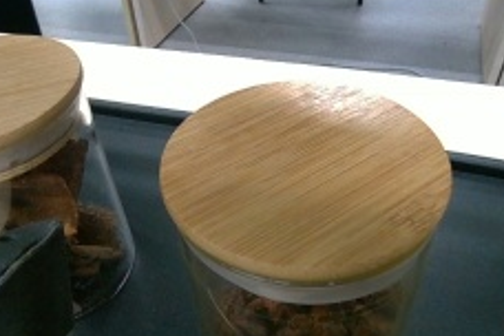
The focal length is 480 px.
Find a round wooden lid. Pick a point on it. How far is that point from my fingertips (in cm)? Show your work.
Where the fingertips would meet: pixel (282, 234), depth ≈ 11.2 cm
Round wooden lid: pixel (306, 166), depth ≈ 11.3 cm
Ahead = object depth − fingertip depth = 11.3 − 11.2 = 0.1 cm
Right of the fingertips ≈ 0.6 cm
Down from the fingertips ≈ -1.6 cm
Straight-line distance = √(ahead² + right² + down²) = √(0.1² + 0.6² + (-1.6)²) = 1.7 cm
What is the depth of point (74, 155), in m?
0.151
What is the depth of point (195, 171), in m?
0.113
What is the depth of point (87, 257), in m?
0.173
